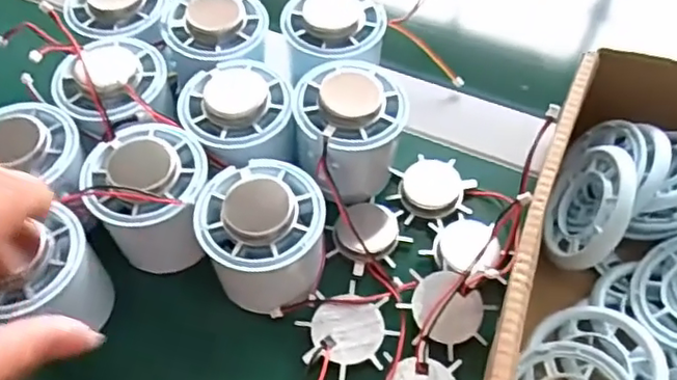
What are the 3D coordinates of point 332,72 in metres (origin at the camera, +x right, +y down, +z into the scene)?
(-0.003, -0.057, 0.307)

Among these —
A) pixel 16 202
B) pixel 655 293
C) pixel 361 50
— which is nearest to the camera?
pixel 16 202

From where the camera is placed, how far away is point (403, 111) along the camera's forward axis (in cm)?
30.3

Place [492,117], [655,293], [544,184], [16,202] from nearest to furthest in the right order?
[16,202] → [544,184] → [655,293] → [492,117]

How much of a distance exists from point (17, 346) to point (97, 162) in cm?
10.2

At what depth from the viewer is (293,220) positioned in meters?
0.268

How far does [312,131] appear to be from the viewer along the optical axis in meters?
0.294

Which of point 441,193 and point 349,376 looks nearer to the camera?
point 349,376

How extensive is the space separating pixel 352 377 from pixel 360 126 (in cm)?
11.4

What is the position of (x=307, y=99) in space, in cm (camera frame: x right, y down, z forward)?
(-1.5, -4.4, 30.6)

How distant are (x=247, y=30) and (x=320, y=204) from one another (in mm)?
115

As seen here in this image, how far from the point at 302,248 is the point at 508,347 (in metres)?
0.092

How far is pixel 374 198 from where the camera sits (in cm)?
33.2

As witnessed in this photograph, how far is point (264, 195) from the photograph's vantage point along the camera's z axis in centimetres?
26.7

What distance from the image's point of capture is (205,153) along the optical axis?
29.1 cm

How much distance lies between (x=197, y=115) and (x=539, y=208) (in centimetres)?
16.3

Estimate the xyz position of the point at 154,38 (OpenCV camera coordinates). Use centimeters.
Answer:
(-9.8, -8.0, 33.6)

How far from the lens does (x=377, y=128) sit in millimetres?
298

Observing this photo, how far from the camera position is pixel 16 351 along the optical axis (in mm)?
206

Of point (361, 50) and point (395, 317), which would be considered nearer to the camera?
point (395, 317)

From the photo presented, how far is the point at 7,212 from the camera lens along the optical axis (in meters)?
0.201

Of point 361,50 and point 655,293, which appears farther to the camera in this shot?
point 361,50

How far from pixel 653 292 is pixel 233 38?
0.779ft
